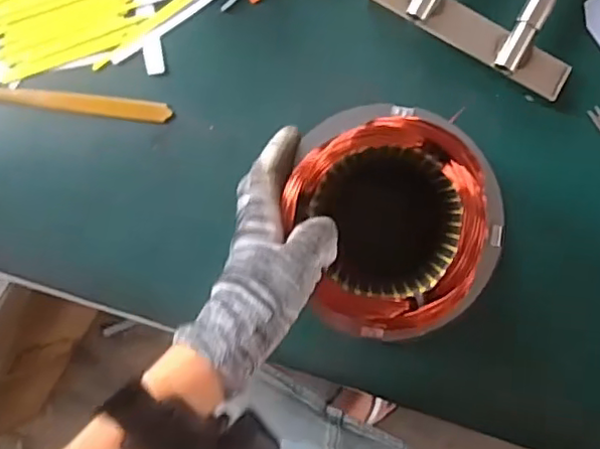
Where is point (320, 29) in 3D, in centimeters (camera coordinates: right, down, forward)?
(2.1, -18.4, 55.8)

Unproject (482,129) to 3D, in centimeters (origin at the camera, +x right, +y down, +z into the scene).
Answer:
(17.5, -9.2, 55.2)

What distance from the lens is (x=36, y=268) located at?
1.880 feet

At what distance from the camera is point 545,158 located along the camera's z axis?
0.54 meters

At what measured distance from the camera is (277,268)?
0.35m

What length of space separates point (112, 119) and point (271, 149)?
0.22 m

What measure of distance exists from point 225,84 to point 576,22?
33.8 centimetres

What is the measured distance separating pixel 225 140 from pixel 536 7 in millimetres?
306

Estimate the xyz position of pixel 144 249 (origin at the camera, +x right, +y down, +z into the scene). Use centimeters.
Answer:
(-13.4, 1.9, 57.8)

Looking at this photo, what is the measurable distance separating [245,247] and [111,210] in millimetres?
240

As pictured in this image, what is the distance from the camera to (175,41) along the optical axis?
56.7 cm

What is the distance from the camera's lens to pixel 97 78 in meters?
0.57

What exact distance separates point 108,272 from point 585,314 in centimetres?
43.3

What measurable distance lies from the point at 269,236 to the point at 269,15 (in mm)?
276

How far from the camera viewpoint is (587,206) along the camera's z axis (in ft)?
1.75

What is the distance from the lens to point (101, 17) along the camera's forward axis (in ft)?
1.87

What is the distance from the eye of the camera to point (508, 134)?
1.795 ft

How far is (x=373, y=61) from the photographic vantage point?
22.04 inches
